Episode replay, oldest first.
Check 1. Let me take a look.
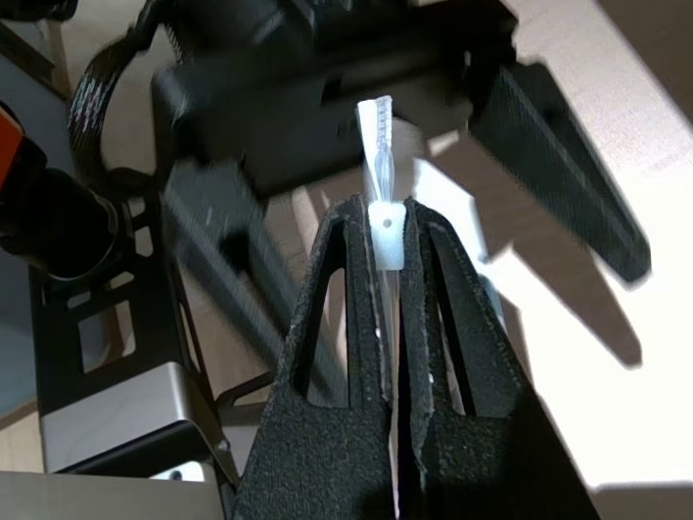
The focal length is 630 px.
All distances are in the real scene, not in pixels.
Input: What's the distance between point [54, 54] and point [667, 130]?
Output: About 208.6 centimeters.
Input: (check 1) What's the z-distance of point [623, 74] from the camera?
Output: Estimated at 32.6 centimeters.
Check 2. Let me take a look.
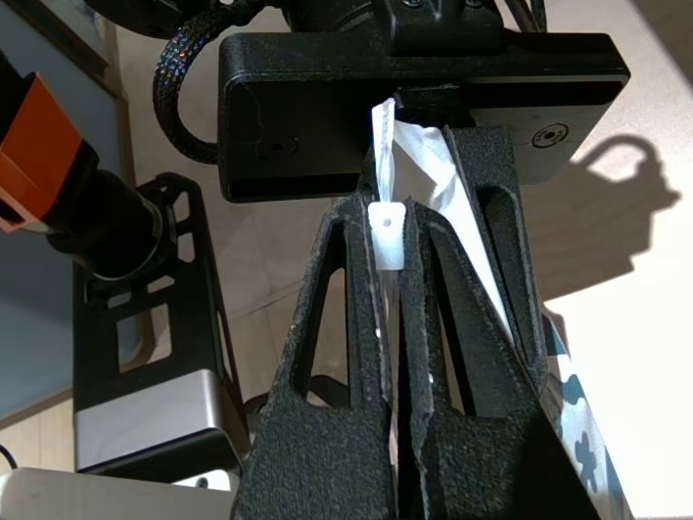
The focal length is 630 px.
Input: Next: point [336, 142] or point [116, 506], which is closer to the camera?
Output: That would be point [336, 142].
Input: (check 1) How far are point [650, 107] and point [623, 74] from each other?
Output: They're about 2.5 centimeters apart.
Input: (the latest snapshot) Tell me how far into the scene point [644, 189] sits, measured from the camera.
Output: 31.6 centimeters.
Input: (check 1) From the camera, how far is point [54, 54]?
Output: I'd say 197.1 centimeters.
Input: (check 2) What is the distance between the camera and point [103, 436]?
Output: Estimated at 55.6 centimeters.
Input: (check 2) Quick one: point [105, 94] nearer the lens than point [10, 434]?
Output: nope
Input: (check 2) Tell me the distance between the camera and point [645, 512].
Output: 25.7 centimeters or so.
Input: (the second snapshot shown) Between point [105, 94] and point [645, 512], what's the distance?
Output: Roughly 192.8 centimeters in a straight line.
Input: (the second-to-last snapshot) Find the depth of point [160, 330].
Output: Its depth is about 56.4 centimeters.
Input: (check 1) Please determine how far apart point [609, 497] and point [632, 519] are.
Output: I get 1.1 centimeters.
